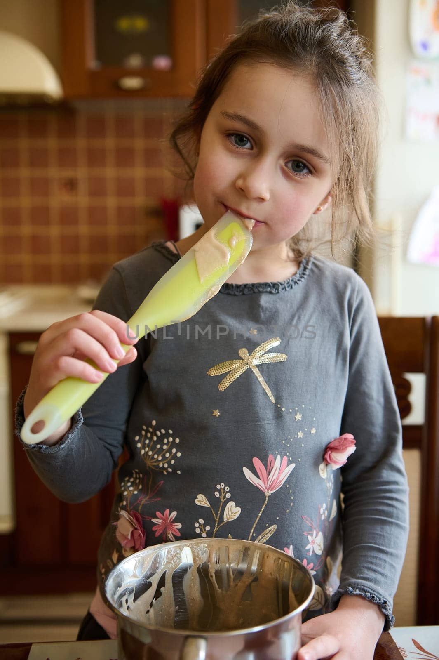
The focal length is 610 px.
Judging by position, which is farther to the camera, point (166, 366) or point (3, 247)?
point (3, 247)

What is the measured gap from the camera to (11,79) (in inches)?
75.2

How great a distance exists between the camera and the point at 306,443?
741mm

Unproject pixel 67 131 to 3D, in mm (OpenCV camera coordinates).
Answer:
(-563, -735, 2254)

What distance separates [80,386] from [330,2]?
149cm

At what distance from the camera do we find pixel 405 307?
74.2 inches

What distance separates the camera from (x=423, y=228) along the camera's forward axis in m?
1.86

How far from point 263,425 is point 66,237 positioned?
1.77m

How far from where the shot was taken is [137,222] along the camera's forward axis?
2.31 metres

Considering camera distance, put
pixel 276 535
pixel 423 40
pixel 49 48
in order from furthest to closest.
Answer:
pixel 49 48 → pixel 423 40 → pixel 276 535

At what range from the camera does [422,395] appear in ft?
5.92

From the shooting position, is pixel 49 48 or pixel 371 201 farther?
pixel 49 48

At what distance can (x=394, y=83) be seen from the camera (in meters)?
1.79

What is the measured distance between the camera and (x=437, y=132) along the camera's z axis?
5.94 feet

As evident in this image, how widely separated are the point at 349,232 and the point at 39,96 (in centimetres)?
153

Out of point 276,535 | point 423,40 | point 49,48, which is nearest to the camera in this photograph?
point 276,535

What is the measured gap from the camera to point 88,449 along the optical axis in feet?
2.36

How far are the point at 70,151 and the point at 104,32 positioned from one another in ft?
1.44

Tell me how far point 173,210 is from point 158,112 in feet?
1.25

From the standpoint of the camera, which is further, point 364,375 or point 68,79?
point 68,79

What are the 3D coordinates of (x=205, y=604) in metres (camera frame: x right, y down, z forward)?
(-0.01, 0.24, 0.53)

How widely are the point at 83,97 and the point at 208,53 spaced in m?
0.44

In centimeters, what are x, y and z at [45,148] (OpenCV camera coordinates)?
(-65, -67, 226)
